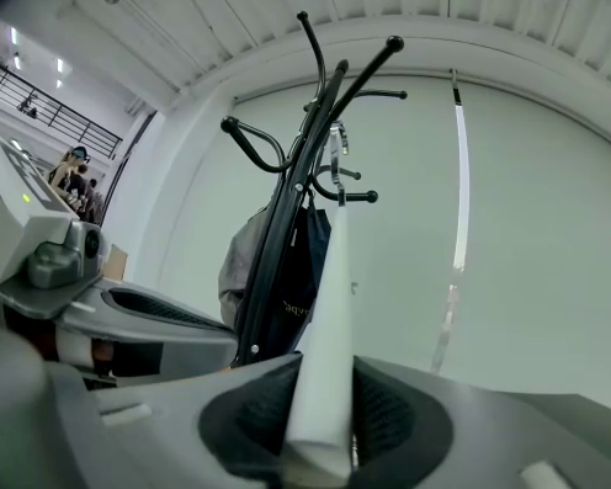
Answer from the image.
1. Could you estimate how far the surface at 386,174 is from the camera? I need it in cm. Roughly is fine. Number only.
73
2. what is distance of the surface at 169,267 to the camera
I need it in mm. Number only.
1222
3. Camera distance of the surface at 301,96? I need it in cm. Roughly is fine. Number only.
114
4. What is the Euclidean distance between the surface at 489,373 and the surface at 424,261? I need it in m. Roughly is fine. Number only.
0.48
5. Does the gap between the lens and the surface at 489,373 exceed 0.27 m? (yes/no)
yes
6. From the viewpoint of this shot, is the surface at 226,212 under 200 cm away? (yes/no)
yes
